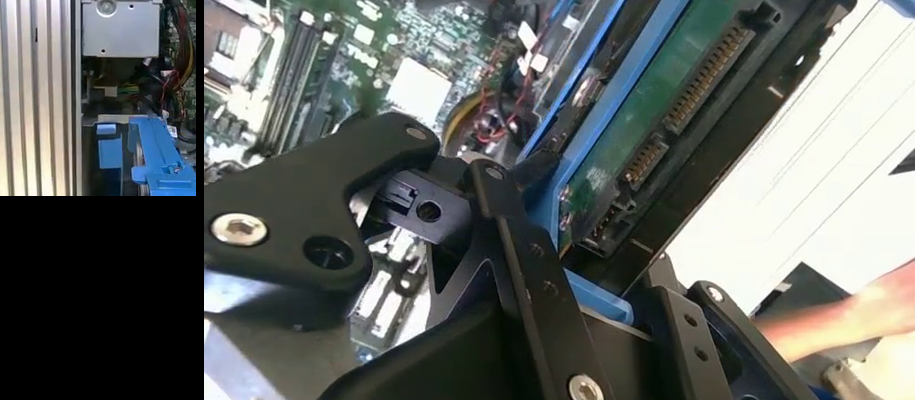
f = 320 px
Checking the point at 96,104 against the point at 190,185, the farther from the camera turns out to be the point at 96,104.
In this image, the depth of the point at 81,173 is roughly 0.285 meters.
Between the point at 91,53 and the point at 115,126, the distance is 0.068 meters.
The range from the camera to the point at 115,126 is 0.286 meters.
The actual distance between the point at 96,104 and the point at 81,173 is close to 0.064 meters.
In this image, the depth of the point at 173,50 is roughly 0.378 meters.
The estimated depth of the point at 91,53 from the camera is 0.274 meters.
